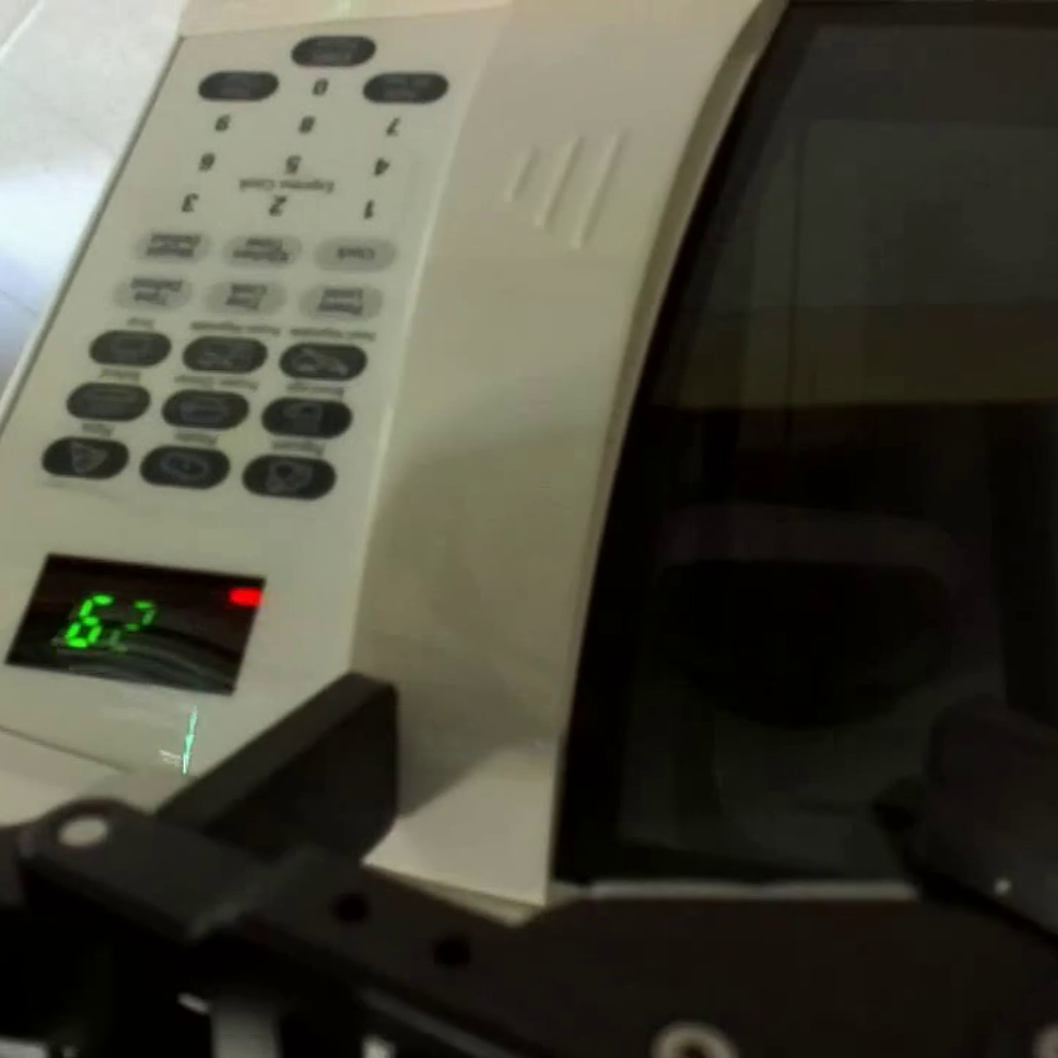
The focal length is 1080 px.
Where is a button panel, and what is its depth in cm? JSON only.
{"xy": [232, 351], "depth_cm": 19.2}
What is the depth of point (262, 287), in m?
0.199
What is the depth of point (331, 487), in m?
0.174
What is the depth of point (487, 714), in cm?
14.2
